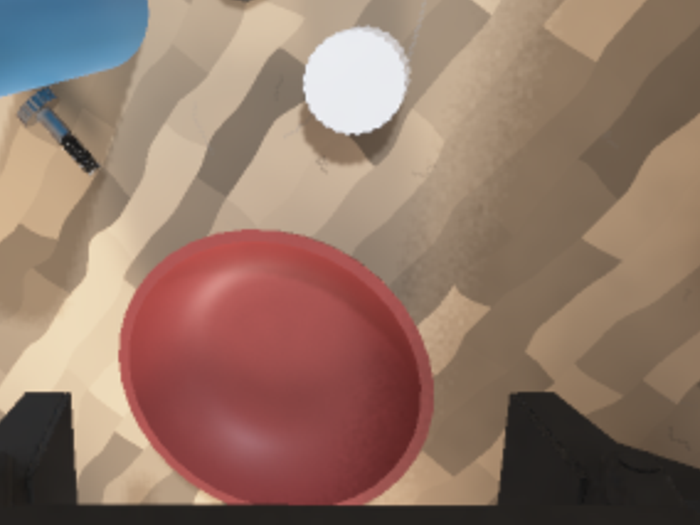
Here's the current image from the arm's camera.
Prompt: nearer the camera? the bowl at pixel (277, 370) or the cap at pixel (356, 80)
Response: the cap

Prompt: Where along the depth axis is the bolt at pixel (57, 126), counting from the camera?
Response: 0.191 meters

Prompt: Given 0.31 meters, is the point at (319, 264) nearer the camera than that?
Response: yes

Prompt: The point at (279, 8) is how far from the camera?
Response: 0.182 meters

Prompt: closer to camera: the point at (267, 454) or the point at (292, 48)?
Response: the point at (292, 48)

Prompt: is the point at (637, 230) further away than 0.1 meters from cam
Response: yes

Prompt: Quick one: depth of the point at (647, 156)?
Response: 0.183 meters

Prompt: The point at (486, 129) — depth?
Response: 0.185 meters

